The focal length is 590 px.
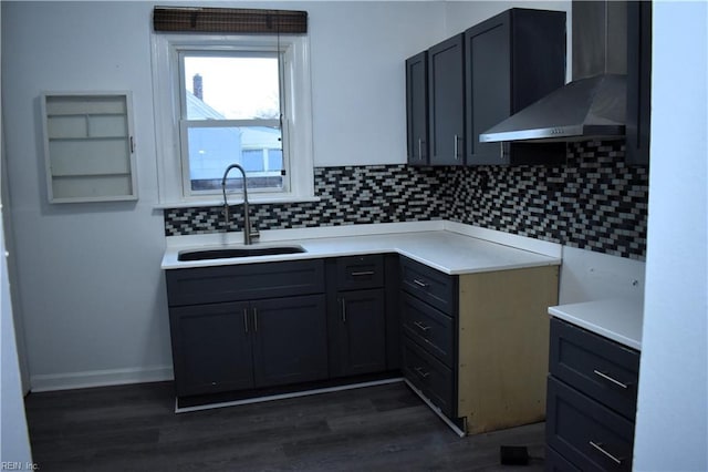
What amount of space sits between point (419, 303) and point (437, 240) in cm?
64

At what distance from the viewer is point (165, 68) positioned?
3.63 metres

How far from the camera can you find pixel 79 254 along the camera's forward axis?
3.63m

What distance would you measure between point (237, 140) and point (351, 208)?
88 cm

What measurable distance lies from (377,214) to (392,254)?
24.9 inches

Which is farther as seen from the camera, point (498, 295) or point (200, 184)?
point (200, 184)

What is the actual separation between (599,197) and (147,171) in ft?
8.55

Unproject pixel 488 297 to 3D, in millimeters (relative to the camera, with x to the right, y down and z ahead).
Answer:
(657, 300, 2885)

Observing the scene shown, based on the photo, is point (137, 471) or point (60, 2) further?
point (60, 2)

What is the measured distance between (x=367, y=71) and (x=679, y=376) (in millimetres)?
3409

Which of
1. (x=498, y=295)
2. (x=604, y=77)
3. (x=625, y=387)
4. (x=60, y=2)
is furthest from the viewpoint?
(x=60, y=2)

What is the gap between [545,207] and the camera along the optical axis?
122 inches

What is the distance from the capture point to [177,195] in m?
3.75

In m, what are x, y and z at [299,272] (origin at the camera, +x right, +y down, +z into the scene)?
(-0.31, 0.21, 3.37)

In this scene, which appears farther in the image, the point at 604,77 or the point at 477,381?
the point at 477,381

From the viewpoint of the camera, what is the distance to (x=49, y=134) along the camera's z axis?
3488 mm

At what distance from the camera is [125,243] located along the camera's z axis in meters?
3.68

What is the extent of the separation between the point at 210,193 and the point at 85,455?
67.4 inches

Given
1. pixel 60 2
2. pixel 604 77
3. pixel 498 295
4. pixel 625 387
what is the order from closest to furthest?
pixel 625 387
pixel 604 77
pixel 498 295
pixel 60 2

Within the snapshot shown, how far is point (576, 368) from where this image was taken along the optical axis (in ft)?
6.68

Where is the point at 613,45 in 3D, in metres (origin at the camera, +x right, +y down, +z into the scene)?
(1.04, -0.76, 2.37)

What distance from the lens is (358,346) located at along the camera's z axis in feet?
11.5

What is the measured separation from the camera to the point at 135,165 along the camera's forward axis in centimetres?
363
